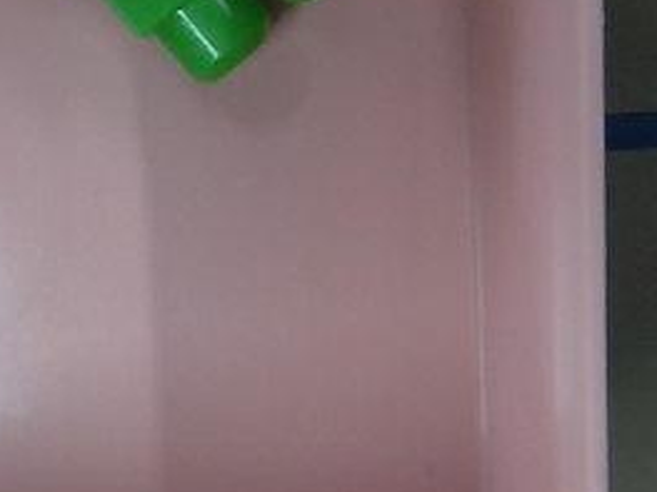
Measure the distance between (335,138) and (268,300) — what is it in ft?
0.163

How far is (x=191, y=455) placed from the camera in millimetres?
337

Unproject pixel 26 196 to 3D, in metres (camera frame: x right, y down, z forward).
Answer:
(-0.085, -0.014, 0.321)

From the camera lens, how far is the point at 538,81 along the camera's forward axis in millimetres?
250

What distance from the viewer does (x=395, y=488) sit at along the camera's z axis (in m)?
0.339

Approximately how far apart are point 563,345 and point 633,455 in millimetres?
107

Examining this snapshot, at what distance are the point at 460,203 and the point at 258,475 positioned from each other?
9.8cm

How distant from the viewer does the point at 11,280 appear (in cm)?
32.5

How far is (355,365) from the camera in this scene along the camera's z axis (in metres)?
0.333

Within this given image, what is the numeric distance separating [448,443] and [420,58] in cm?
10.9

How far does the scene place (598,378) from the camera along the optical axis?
0.232 meters

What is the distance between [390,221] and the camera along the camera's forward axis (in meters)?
0.325

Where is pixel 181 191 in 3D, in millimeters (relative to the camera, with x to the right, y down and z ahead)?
(-41, -15, 322)

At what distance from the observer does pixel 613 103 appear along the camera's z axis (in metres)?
0.321

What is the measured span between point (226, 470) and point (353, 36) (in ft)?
0.425

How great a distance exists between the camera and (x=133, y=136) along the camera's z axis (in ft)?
1.045

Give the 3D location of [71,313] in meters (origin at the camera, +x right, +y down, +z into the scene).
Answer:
(-0.073, 0.019, 0.327)

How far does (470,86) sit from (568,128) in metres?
0.086
